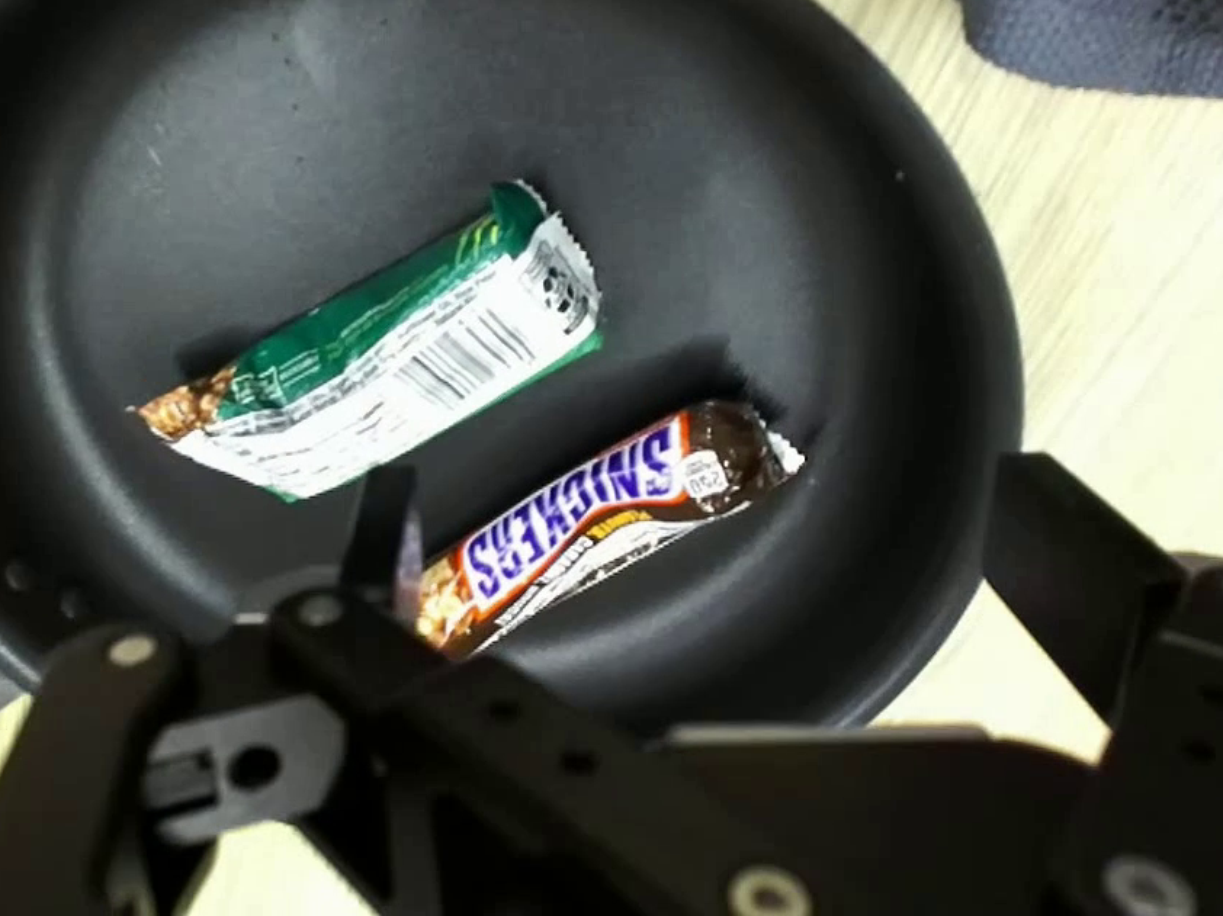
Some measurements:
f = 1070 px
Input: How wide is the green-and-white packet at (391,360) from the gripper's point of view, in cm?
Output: 5 cm
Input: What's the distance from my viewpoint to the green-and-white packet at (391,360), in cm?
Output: 27 cm
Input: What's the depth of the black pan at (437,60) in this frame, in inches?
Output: 10 in
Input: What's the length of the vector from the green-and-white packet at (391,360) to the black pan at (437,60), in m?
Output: 0.07 m
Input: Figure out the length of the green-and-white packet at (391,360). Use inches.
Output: 5 in
